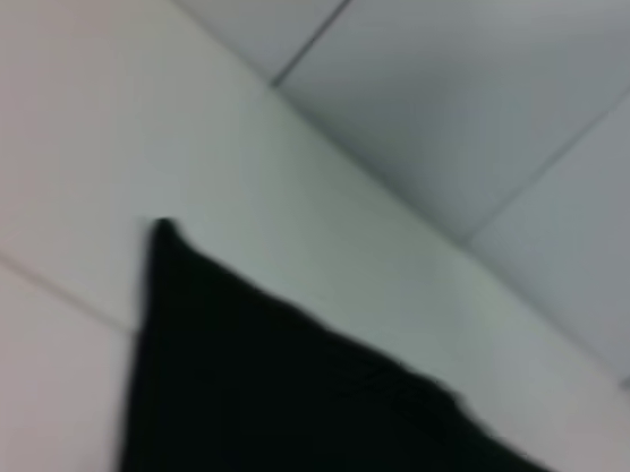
farther object (the spot at (x=162, y=410) | the spot at (x=317, y=363)): the spot at (x=317, y=363)
the spot at (x=629, y=316) depth value: 100.0 centimeters
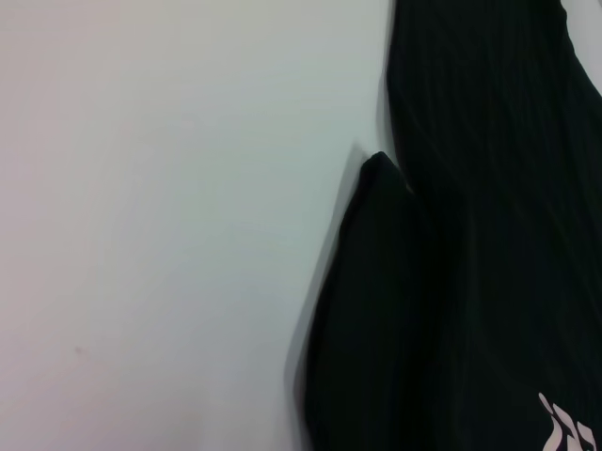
farther object (the spot at (x=282, y=164) | the spot at (x=330, y=27)): the spot at (x=330, y=27)
the spot at (x=371, y=395) depth value: 21.5 centimeters
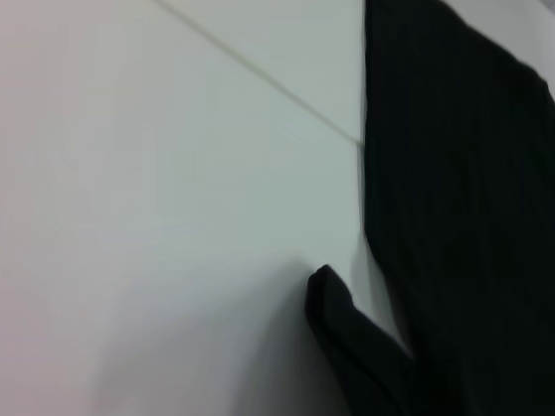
farther object (the spot at (x=139, y=308) | the spot at (x=234, y=288)): the spot at (x=234, y=288)
the spot at (x=535, y=72) depth value: 60.6 centimeters
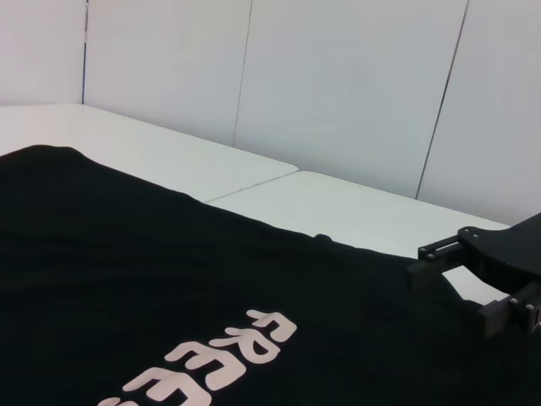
farther object (the spot at (x=288, y=271) | the spot at (x=415, y=167)): the spot at (x=415, y=167)
the spot at (x=155, y=123) depth value: 103.9 centimeters
